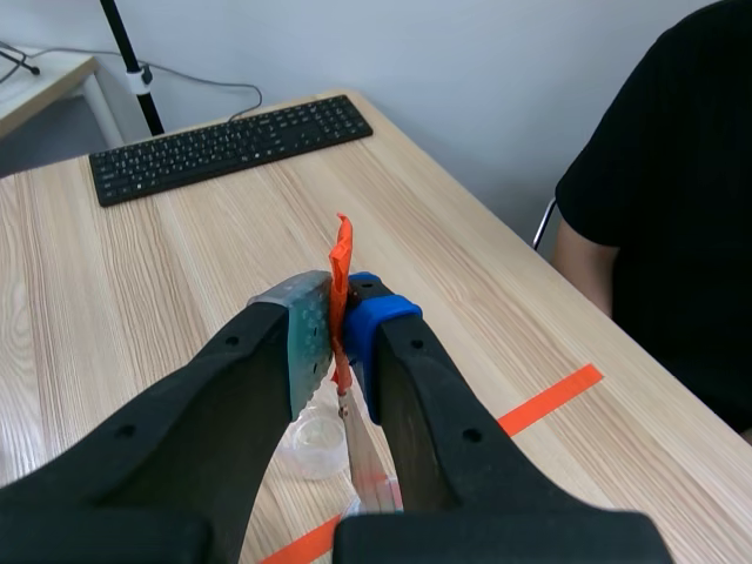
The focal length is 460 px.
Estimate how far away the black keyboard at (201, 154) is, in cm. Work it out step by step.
Physical size ≈ 41.9 cm
Endpoints: (94, 181), (362, 116)
Size in pixels = sqrt((362 - 94)^2 + (181 - 116)^2) = 276 px
Distance = focal length * physical size / size in pixels = 460 * 41.9 / 276 = 69.8 cm
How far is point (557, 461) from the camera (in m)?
0.423
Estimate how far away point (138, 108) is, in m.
1.016
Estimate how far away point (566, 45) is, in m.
0.740
